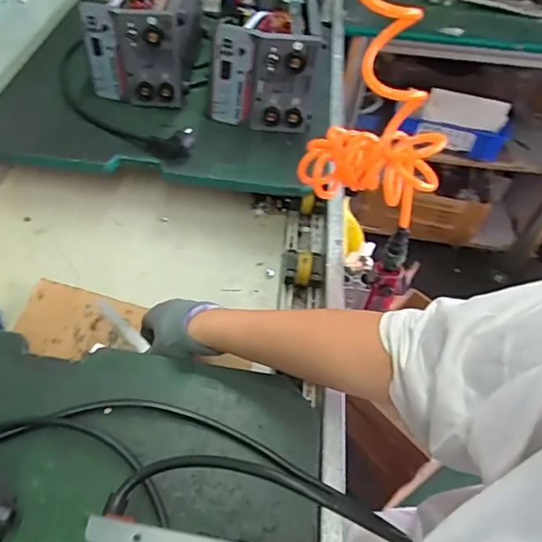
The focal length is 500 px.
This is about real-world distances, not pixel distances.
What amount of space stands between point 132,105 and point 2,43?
1.342 feet

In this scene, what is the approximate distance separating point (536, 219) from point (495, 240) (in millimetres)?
123

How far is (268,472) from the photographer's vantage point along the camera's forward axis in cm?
33.8

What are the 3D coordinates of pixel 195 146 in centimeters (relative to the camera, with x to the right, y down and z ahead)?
(-12.2, -19.5, 78.1)

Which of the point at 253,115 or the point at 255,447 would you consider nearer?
the point at 255,447

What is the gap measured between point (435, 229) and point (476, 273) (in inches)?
9.23

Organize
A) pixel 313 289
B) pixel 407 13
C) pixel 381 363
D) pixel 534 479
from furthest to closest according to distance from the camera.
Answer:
pixel 313 289
pixel 381 363
pixel 407 13
pixel 534 479

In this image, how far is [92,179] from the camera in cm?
79.2

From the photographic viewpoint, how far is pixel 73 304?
662 millimetres

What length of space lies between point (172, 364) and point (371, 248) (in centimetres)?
43.6

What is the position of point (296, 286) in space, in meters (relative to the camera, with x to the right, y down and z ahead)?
(0.033, 0.023, 0.716)

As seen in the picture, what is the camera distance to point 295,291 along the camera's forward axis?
28.25 inches

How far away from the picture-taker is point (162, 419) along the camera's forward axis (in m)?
0.495

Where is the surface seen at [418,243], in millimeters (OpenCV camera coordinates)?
(469, -88, 1706)

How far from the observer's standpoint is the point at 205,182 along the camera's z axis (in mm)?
761

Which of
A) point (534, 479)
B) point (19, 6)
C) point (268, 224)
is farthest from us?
point (19, 6)

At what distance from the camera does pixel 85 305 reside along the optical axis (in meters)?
0.663

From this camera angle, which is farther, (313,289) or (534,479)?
(313,289)

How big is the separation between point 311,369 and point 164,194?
0.427 m

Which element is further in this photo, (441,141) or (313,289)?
(313,289)

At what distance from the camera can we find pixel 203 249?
2.548 ft

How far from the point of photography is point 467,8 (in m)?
1.341

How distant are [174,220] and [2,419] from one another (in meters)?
0.426
